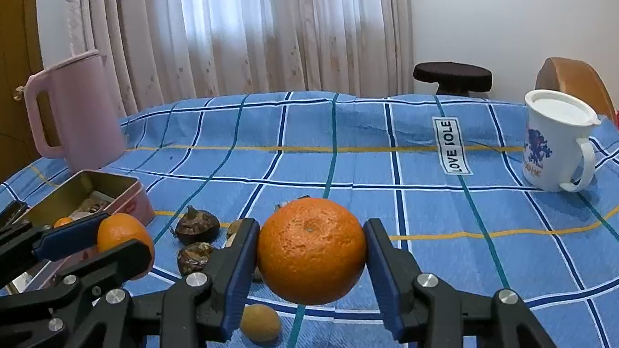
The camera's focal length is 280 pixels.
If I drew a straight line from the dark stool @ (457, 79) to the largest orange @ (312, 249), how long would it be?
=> about 1956 mm
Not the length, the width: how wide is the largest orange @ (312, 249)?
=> about 42 mm
